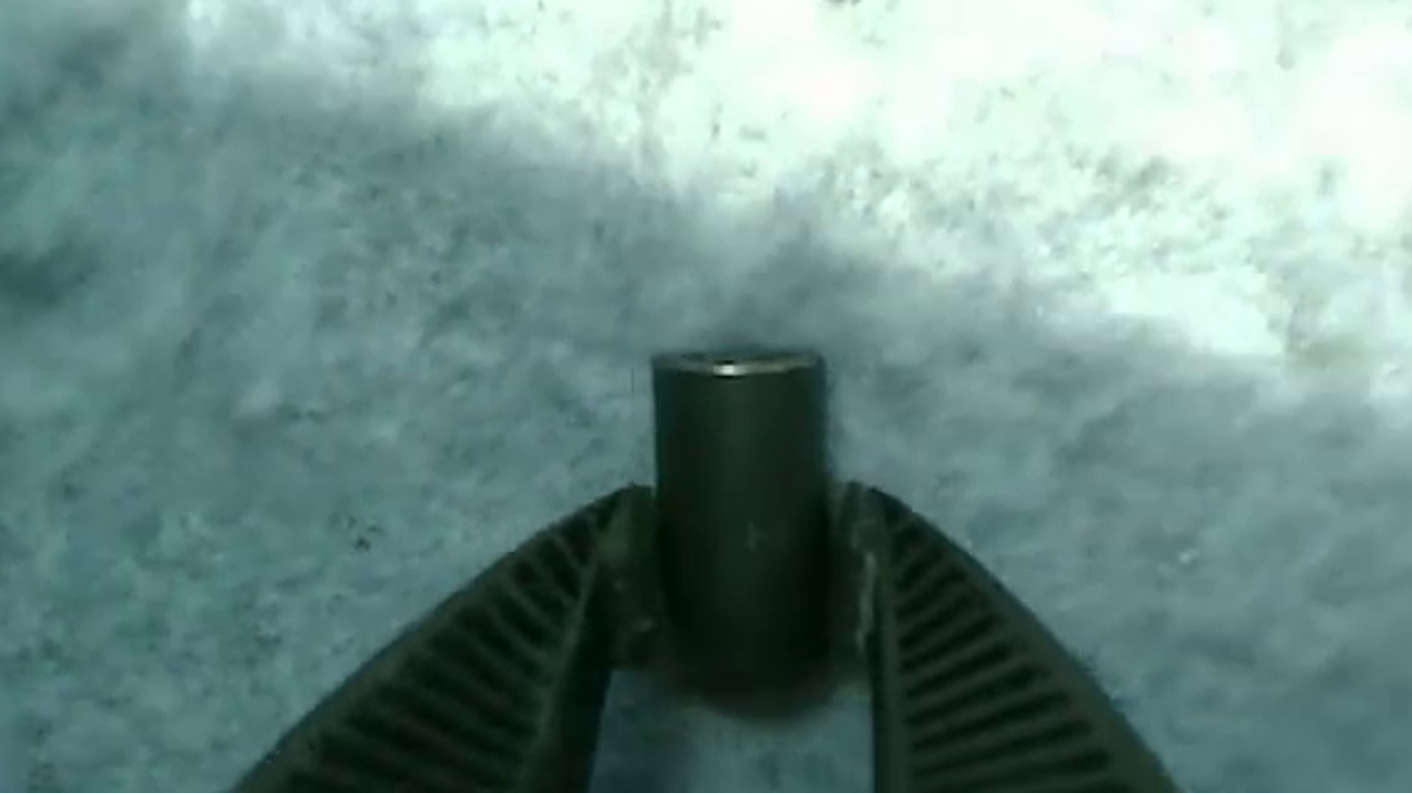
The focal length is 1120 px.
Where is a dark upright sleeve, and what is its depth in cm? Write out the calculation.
Location: (739, 426)
Endpoints: (739, 351), (748, 692)
Apparent span = √((748 - 739)² + (692 - 351)²) = 341 px
True span ≈ 3.5 cm
Distance from the camera = focal length × true span / apparent span = 1120 × 3.5 / 341 = 11.5 cm
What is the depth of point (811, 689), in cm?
12.6
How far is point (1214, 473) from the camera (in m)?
0.119
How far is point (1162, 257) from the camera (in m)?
0.117
